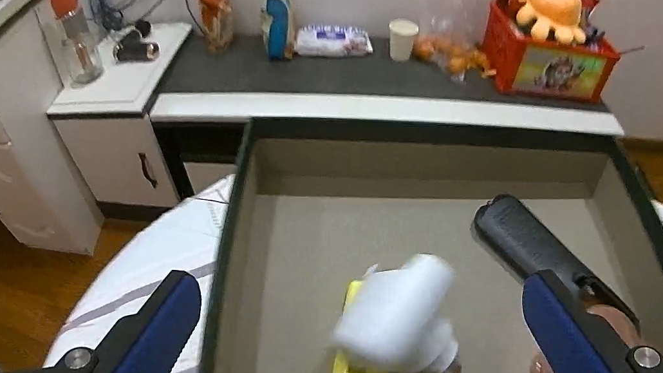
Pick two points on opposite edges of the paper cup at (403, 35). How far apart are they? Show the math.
Physical size ≈ 10.9 cm
Opposite edges: (403, 19), (403, 61)
Size in the image = 61 − 19 = 42 px
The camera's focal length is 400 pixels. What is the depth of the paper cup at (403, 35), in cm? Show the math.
Distance = focal length × physical size / size in the image = 400 × 10.9 / 42 = 103.8 cm
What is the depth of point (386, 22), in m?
1.05
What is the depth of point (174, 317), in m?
0.09
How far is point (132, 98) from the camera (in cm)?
78.7
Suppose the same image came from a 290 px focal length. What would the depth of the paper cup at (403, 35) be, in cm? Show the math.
Distance = focal length × physical size / size in the image = 290 × 10.9 / 42 = 75.3 cm
